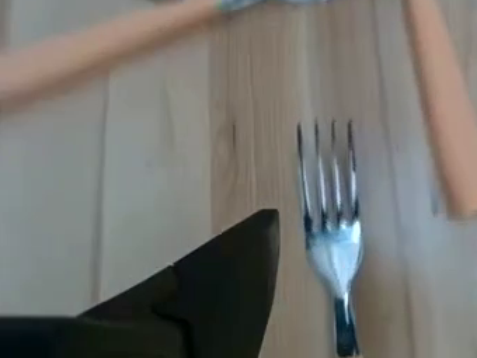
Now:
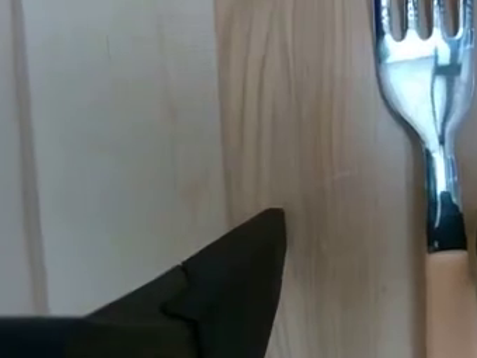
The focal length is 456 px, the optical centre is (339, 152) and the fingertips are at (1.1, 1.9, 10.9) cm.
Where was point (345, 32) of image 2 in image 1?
[289, 232]
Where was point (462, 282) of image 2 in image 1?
out of view
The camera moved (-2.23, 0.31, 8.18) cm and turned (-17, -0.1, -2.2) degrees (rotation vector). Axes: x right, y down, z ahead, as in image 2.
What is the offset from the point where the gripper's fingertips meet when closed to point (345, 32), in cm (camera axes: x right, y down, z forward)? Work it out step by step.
In image 1: (289, 232)
Lens distortion: small
Corrected for the turn = (289, 232) rotated by (17, 0.1, 2.2) degrees = (290, 94)
Parallax in y = 94 - 32 = 62 px
Pixels from centre = 94 - 152 = -58 px
Depth = (focal length * move down - pixels from centre * move ahead) / parallax = (456 * 0.31 - (-58) * 8.18) / 62 = (141.36 - (-474.44)) / 62 = 615.8 / 62 = 9.9 cm
Right of the camera = (x - centre x) * depth / focal length = (345 - 339) * 9.9 / 456 = 0.1 cm
Down from the camera = (y - centre y) * depth / focal length = (32 - 152) * 9.9 / 456 = -2.6 cm
From the fingertips = (right, down, depth) - fingertips = (0.1, -2.6, 9.9) - (1.1, 1.9, 10.9) = (-1.0, -4.5, -1.0) cm
Between the fingers? no
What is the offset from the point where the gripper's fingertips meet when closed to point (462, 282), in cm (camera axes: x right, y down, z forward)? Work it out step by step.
In image 1: out of view, so can't triangulate
Depth by eye: about 10.4 cm
Right of the camera = (x - centre x) * depth / focal length = (462 - 339) * 10.4 / 456 = 2.8 cm
Down from the camera = (y - centre y) * depth / focal length = (282 - 152) * 10.4 / 456 = 3.0 cm
From the fingertips = (right, down, depth) - fingertips = (2.8, 3.0, 10.4) - (1.1, 1.9, 10.9) = (1.7, 1.1, -0.5) cm
Between the fingers? yes
